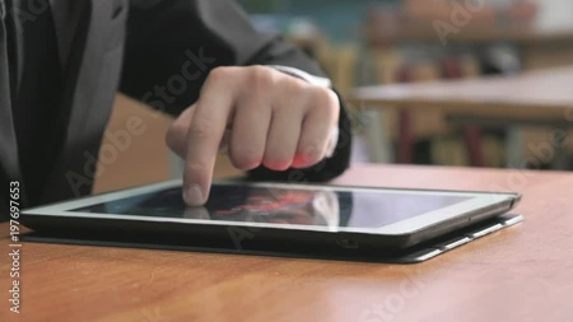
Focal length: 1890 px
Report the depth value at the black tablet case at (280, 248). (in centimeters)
I'd estimate 104.2 centimeters.
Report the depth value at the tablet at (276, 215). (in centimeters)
109.6 centimeters from the camera.
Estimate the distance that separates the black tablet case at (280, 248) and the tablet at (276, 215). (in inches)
Around 2.2 inches.
